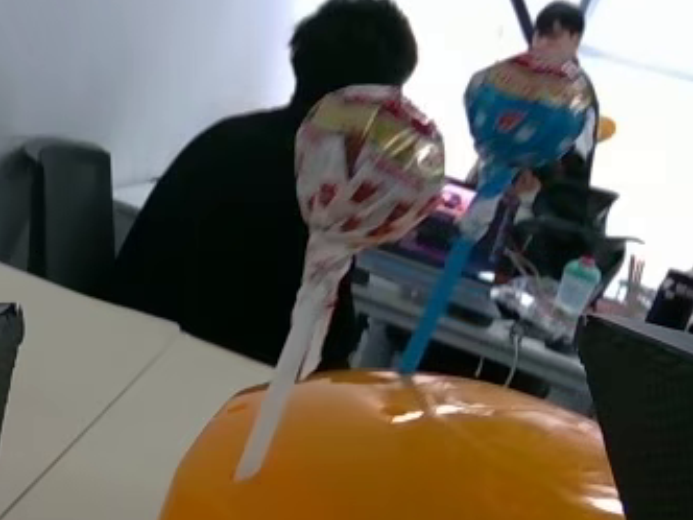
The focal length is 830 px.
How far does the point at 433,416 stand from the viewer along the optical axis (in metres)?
0.166

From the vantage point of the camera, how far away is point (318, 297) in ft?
0.559

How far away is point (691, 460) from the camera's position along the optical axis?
3.25 inches

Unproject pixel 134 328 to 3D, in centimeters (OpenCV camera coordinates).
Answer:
(-22.9, 7.4, 87.1)

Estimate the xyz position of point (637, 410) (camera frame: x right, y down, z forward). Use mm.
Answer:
(32, 17, 95)

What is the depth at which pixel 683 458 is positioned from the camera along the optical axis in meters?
0.084

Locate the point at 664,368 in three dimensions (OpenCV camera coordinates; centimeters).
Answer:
(3.3, 1.1, 9.0)

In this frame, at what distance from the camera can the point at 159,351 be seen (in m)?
0.826

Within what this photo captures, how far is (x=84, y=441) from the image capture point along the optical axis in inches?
22.83

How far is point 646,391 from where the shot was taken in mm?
93

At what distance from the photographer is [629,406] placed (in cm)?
9.8

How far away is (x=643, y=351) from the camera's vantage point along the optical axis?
95 millimetres
